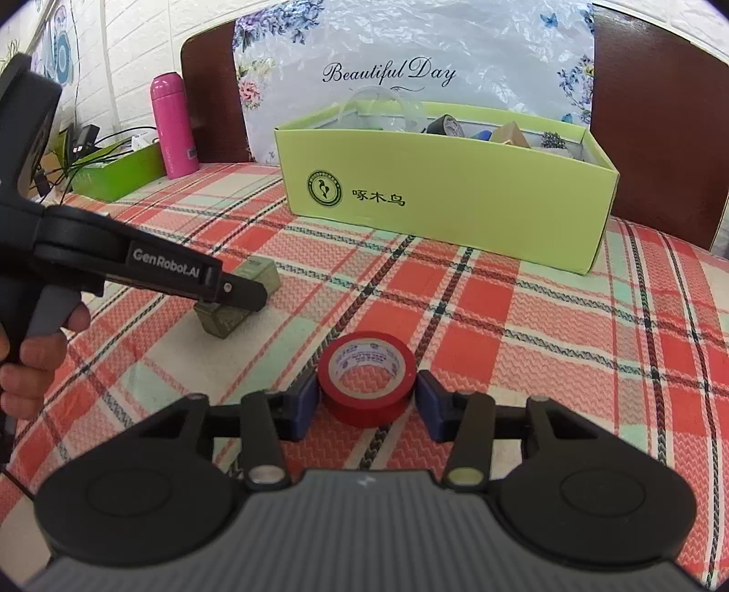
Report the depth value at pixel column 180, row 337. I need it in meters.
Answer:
About 0.204 m from the camera.
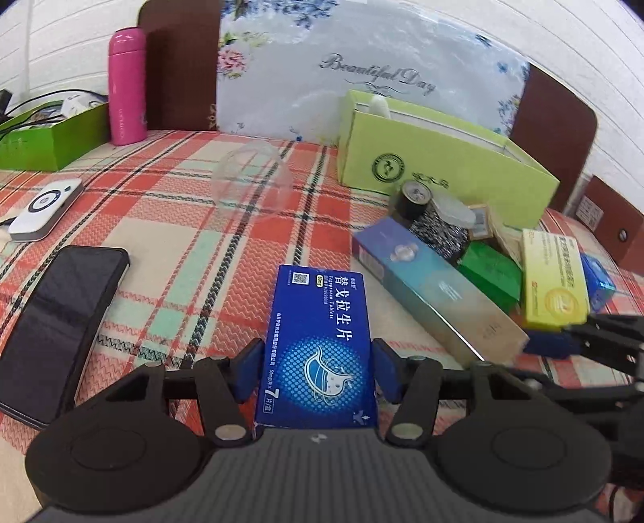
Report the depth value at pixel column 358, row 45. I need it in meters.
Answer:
About 0.333 m from the camera.
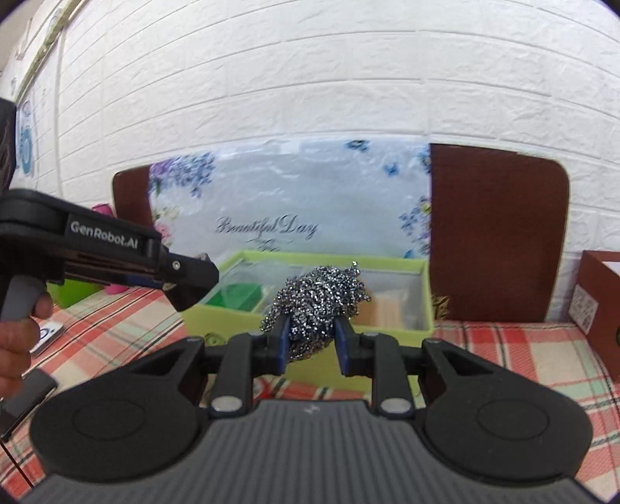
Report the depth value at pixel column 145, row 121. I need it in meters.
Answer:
About 0.474 m from the camera.
